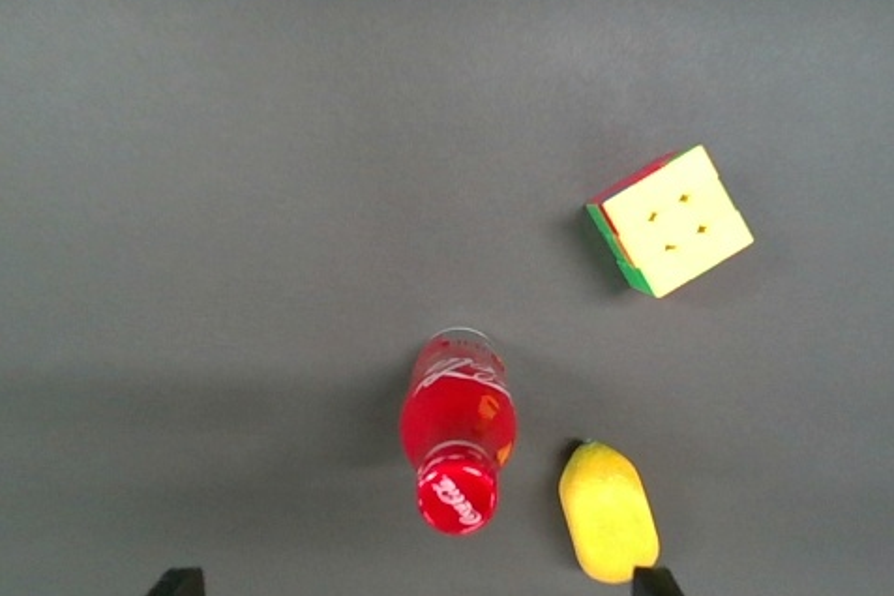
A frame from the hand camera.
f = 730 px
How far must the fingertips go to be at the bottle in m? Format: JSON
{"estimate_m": 0.143}
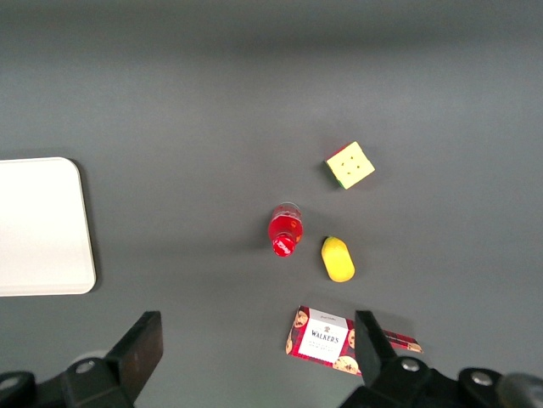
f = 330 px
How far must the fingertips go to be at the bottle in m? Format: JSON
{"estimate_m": 0.315}
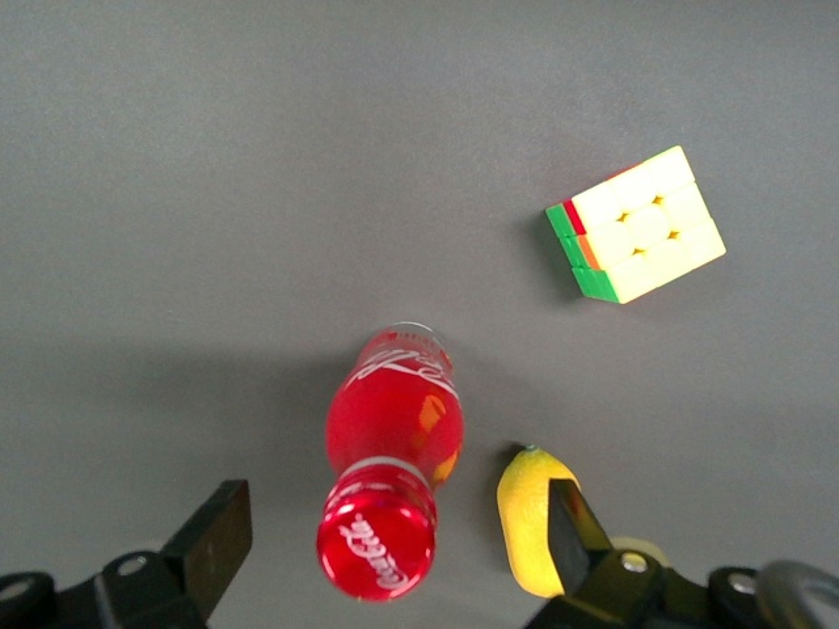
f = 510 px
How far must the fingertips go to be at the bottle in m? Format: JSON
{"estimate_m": 0.021}
